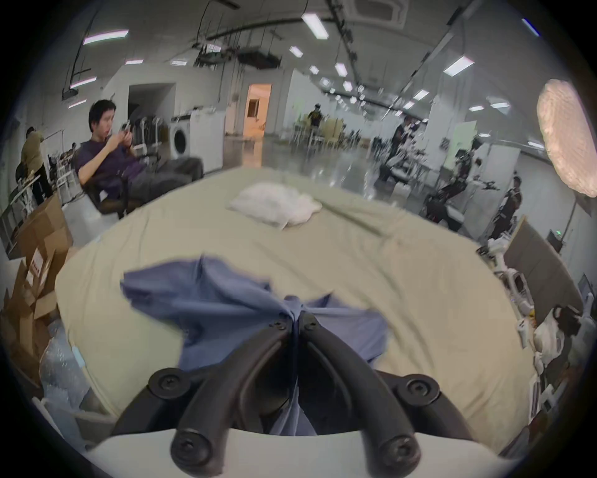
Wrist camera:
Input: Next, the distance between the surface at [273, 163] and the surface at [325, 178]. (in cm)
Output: Measured point to point, the surface at [273, 163] and the surface at [325, 178] are 103.7 cm apart.
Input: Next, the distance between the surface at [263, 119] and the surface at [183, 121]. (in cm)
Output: Measured point to point, the surface at [263, 119] and the surface at [183, 121] are 530.5 cm apart.
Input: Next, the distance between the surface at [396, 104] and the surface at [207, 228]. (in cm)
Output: Measured point to point, the surface at [396, 104] and the surface at [207, 228] are 733.4 cm apart.
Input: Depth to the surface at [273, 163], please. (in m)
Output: Along the camera's viewing axis, the surface at [273, 163] is 3.091 m out.
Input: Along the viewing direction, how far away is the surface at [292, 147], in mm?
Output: The surface at [292, 147] has a depth from the camera of 4730 mm.
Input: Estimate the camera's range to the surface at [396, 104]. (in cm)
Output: In this image, the depth of the surface at [396, 104] is roughly 444.9 cm.
